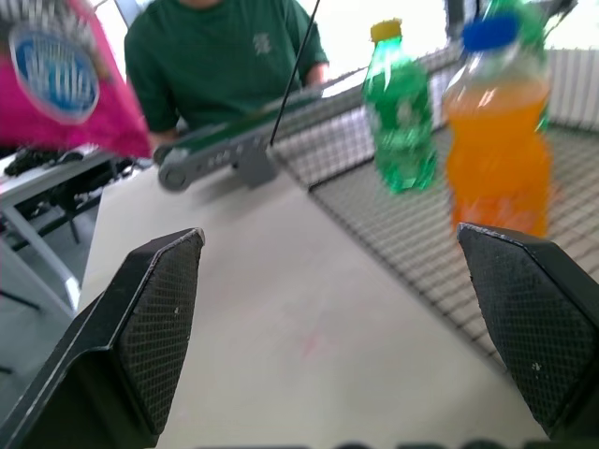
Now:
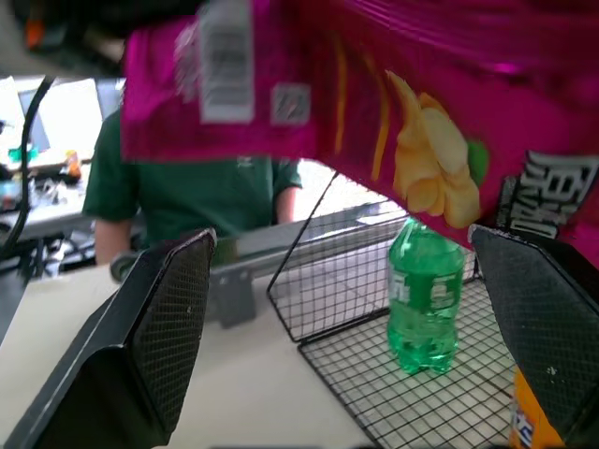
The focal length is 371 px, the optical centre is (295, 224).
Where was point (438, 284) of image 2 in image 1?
[403, 103]
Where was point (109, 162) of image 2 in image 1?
[140, 75]
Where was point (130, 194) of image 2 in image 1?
[167, 102]
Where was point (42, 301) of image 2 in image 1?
[114, 199]
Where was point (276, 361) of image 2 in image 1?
[291, 205]
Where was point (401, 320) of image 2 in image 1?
[380, 145]
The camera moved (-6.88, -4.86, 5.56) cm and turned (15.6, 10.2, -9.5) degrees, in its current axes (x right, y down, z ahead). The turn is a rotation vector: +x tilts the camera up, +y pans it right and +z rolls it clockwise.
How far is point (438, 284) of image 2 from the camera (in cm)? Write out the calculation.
Same point in image 1: (403, 103)
Lens distortion: small
With the camera's turn undone = (403, 103) rotated by (-15.6, -10.2, 9.5) degrees = (340, 223)
Parallax in x = 340 - 438 = -98 px
Pixels from centre = 340 - 295 = 45 px
Depth = (focal length * move right - pixels from centre * move ahead) / parallax = (371 * (-6.88) - 45 * 5.56) / (-98) = (-2552.48 - 250.2) / (-98) = -2802.68 / (-98) = 28.6 cm
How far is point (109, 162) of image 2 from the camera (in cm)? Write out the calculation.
Same point in image 1: (140, 75)
Lens distortion: small
With the camera's turn undone = (140, 75) rotated by (-15.6, -10.2, 9.5) degrees = (92, 147)
Parallax in x = 92 - 109 = -17 px
Pixels from centre = 92 - 295 = -203 px
Depth = (focal length * move right - pixels from centre * move ahead) / parallax = (371 * (-6.88) - (-203) * 5.56) / (-17) = (-2552.48 - (-1128.68)) / (-17) = -1423.8 / (-17) = 83.8 cm
